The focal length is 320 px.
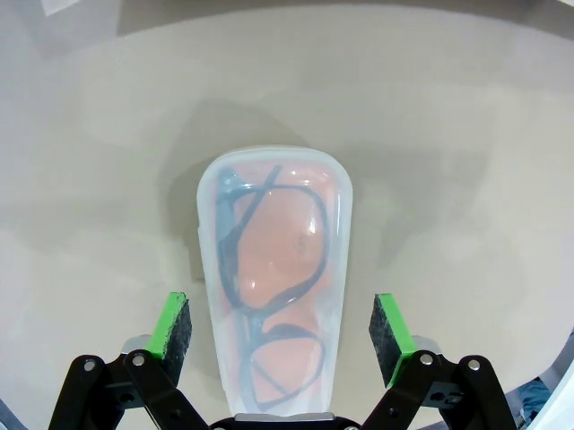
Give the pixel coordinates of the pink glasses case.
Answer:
(273,279)

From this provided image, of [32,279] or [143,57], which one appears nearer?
[143,57]

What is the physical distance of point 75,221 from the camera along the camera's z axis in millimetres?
143

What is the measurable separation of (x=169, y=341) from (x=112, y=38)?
0.421 feet

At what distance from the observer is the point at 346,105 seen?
0.136m

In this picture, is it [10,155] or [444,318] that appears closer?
[10,155]

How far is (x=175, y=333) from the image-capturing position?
0.111m

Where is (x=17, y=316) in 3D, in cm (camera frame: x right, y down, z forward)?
(-18.7, 6.6, 16.2)

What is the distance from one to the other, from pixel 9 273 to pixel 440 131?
0.262 m

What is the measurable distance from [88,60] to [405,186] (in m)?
0.163

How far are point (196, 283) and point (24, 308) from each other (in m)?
0.130

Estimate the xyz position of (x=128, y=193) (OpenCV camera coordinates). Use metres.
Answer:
(-0.075, -0.013, 0.141)

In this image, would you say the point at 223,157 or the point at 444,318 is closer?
the point at 223,157

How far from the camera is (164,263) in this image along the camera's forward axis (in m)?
0.156

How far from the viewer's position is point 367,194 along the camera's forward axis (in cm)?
15.2

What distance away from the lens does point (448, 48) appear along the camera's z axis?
128 mm

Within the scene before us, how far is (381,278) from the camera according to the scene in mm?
171

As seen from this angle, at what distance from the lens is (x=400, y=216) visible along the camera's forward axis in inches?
6.24
